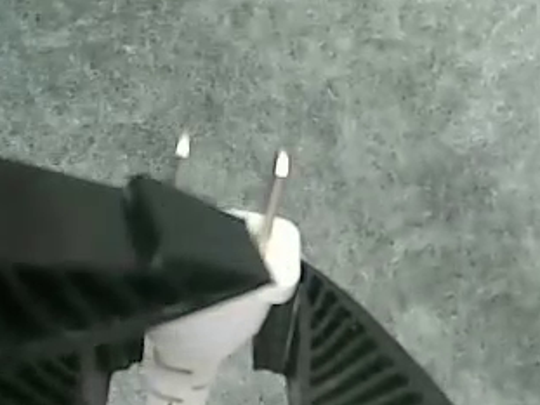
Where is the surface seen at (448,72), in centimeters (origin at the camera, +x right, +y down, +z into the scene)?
(6.1, -4.5, 26.8)

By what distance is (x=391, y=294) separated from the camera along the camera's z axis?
0.922 feet

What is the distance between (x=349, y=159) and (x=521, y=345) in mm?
95

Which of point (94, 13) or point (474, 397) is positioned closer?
point (94, 13)

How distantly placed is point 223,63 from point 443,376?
13.8cm

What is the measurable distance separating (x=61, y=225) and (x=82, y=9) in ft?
0.60

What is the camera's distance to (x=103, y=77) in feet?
0.82

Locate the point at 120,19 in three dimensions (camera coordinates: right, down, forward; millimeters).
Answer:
(-48, -59, 248)

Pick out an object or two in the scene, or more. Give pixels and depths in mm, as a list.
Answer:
- white two-prong plug [198, 350]: 118 mm

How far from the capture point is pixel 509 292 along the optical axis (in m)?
0.29

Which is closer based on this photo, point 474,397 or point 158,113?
point 158,113

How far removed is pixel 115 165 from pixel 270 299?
0.507 feet

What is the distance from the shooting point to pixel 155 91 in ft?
0.83

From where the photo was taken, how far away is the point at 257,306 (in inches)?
4.45

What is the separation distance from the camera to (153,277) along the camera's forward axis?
8.5 centimetres

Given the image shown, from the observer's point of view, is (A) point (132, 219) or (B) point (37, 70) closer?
(A) point (132, 219)

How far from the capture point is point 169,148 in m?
0.26

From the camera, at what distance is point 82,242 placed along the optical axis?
79 millimetres
